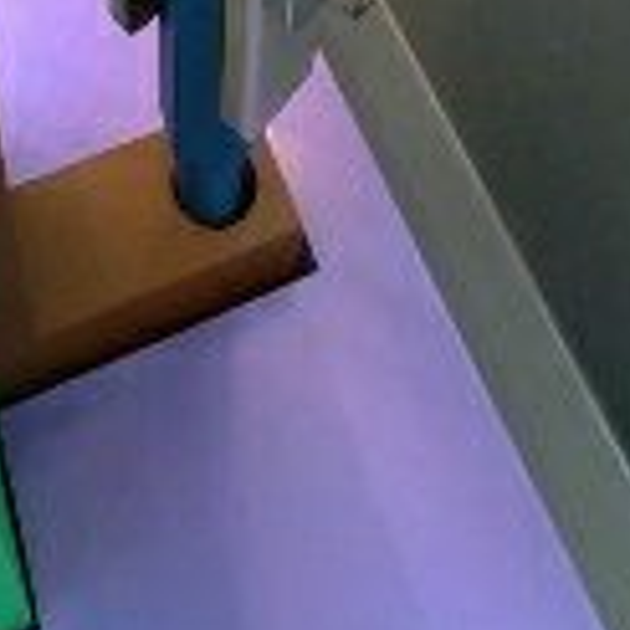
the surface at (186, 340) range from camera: 0.172 metres
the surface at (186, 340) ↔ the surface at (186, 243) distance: 0.016 metres
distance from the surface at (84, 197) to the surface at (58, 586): 0.062 metres
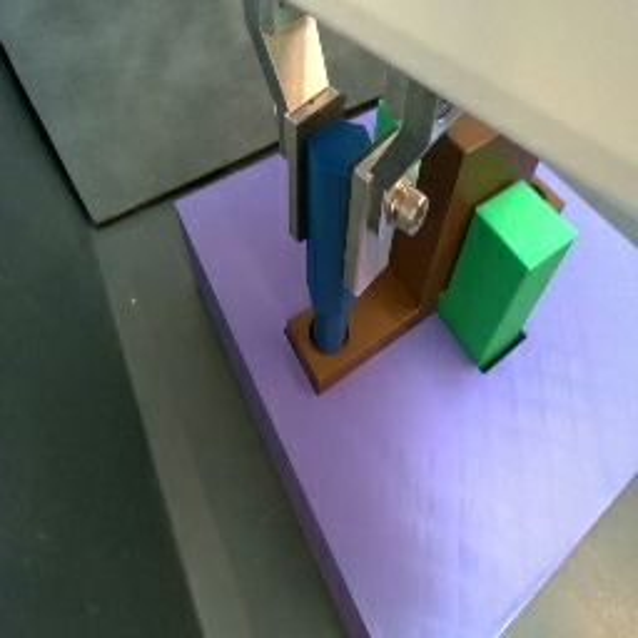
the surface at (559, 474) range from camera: 0.169 metres
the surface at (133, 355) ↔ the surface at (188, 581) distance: 0.115 metres
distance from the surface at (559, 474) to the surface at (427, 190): 0.109 metres
